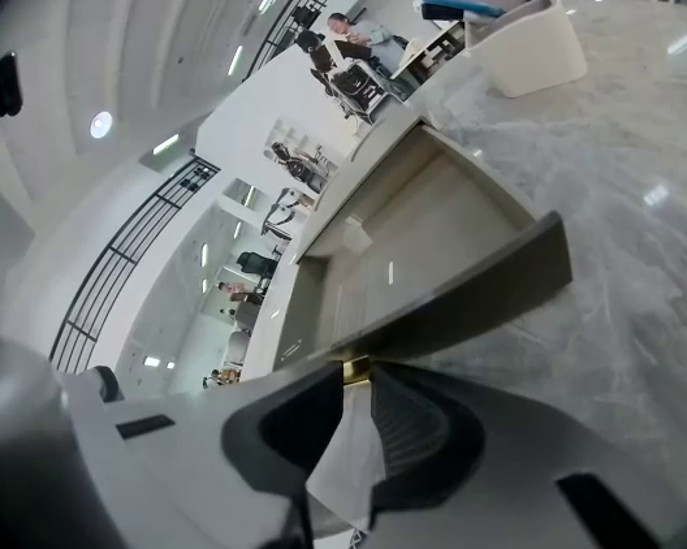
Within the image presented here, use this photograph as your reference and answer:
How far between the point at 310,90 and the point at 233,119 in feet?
5.50

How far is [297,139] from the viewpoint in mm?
3400

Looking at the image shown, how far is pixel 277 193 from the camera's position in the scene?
14.893 feet

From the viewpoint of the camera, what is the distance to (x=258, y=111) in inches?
116.34

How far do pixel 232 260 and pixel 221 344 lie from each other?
3514mm

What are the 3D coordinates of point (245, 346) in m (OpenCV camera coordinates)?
(-1.327, 0.968, 2.464)

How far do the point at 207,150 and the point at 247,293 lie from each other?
3.68 meters

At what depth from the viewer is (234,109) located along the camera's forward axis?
292.9 centimetres

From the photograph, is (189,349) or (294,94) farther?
(189,349)

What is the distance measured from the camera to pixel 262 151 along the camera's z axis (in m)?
3.64

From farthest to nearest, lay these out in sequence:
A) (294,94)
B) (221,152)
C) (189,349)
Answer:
(189,349)
(221,152)
(294,94)

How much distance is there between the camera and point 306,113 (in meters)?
3.00

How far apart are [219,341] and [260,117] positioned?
24.747 feet

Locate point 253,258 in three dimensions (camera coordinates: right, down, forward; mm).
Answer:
(-1688, -294, 3536)

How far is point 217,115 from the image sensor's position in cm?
300.6

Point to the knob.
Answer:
(355,367)

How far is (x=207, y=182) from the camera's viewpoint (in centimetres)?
380.9
